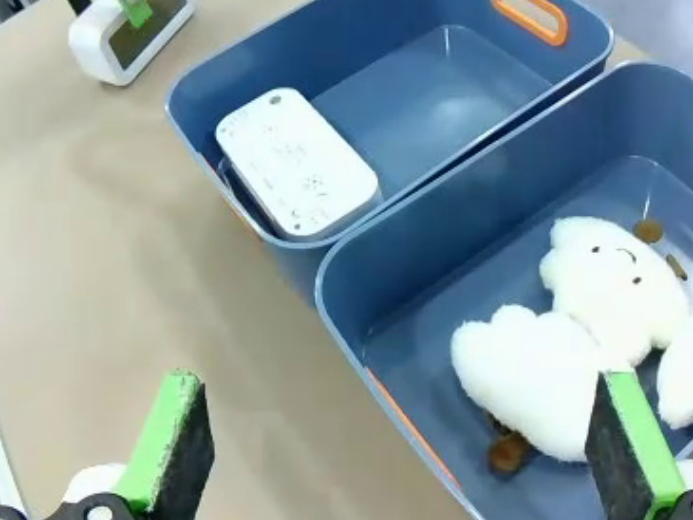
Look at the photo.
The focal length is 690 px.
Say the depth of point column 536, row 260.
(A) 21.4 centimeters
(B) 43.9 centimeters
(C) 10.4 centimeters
B

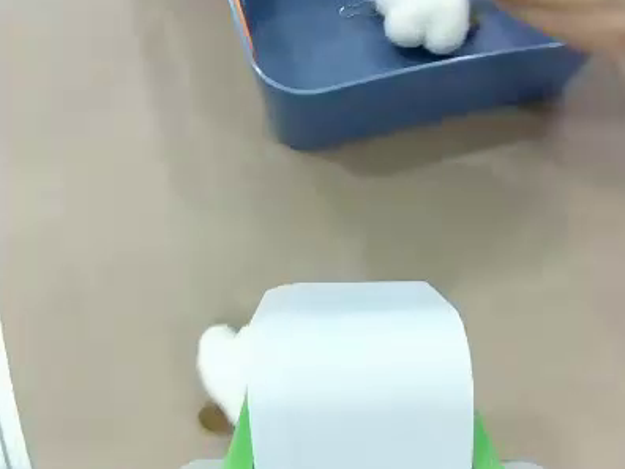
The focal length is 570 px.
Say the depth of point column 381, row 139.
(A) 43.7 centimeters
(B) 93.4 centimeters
A

